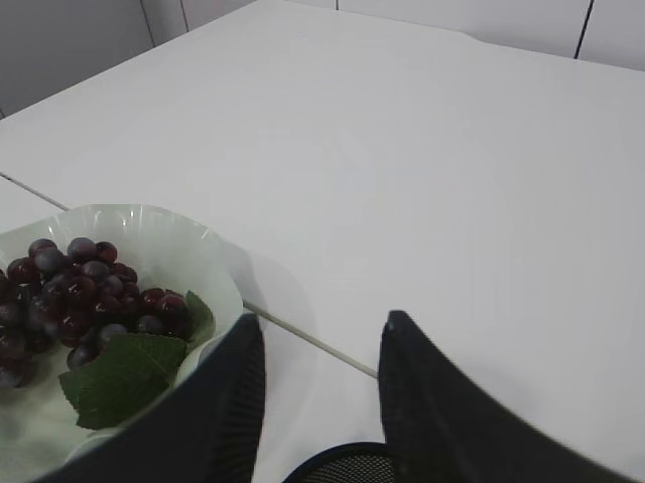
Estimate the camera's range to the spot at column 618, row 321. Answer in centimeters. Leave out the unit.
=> 35.5
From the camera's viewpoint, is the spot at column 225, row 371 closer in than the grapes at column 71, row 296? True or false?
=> true
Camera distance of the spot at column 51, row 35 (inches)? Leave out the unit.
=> 39.4
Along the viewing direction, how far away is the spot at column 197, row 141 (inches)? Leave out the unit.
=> 22.7
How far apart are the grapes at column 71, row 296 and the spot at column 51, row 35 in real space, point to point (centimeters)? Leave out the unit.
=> 90.0
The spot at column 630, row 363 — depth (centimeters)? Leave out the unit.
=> 32.9
